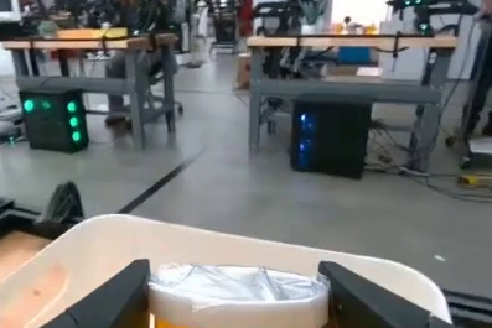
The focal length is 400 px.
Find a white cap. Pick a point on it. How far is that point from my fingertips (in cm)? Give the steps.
Where the fingertips would meet: at (238, 277), depth ≈ 10.9 cm
White cap: at (215, 300), depth ≈ 8.9 cm
Forward = object depth - fingertip depth = 8.9 - 10.9 = -2.0 cm
Right of the fingertips ≈ -0.7 cm
Down from the fingertips ≈ 0.2 cm
Total distance = √(forward² + right² + down²) = √((-2.0)² + (-0.7)² + 0.2²) = 2.1 cm
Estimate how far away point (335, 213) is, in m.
2.185
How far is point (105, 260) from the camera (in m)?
0.259
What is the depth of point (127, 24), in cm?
298.6
